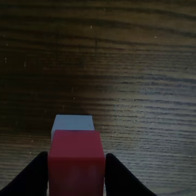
lateral correction for the red cube at pixel [77, 170] = 0.002m right.
gripper line-up move for the pale cube at pixel [73, 122] = 0.002m left, 0.009m up.
the pale cube at pixel [73, 122] along-axis offset from the jaw tips = 0.025m.
